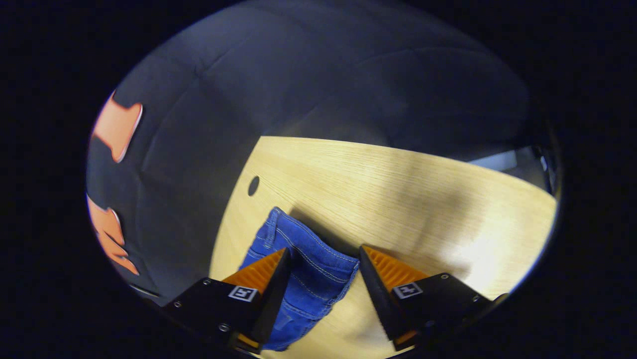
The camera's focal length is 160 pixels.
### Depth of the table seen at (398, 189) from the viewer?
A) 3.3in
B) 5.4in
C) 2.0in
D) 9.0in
B

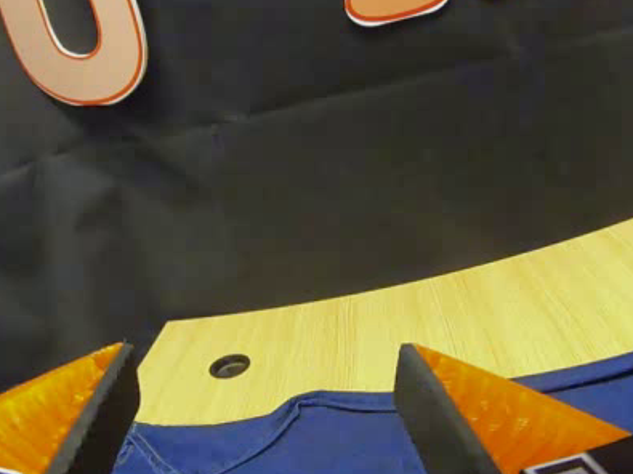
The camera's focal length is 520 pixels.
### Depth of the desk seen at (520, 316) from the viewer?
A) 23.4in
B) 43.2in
A

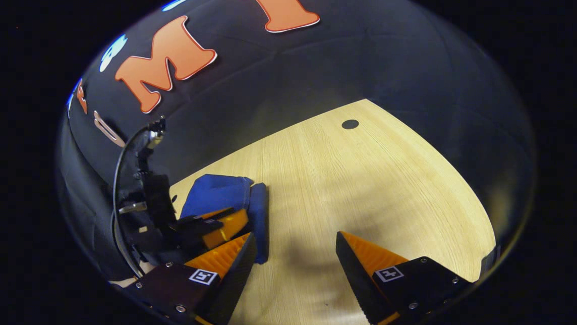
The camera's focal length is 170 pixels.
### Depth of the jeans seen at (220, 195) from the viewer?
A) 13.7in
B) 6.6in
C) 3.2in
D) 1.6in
A

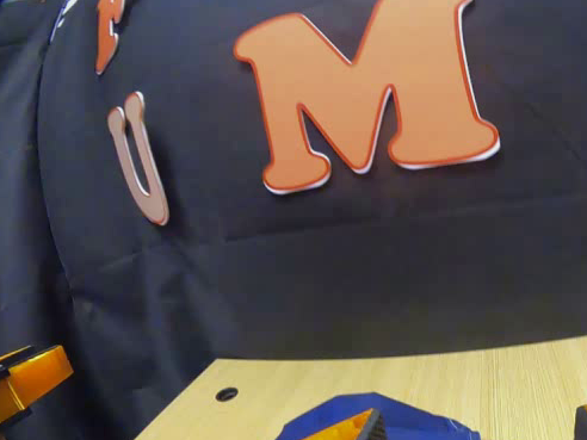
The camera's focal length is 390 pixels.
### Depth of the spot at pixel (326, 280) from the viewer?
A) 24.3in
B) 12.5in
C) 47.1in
A

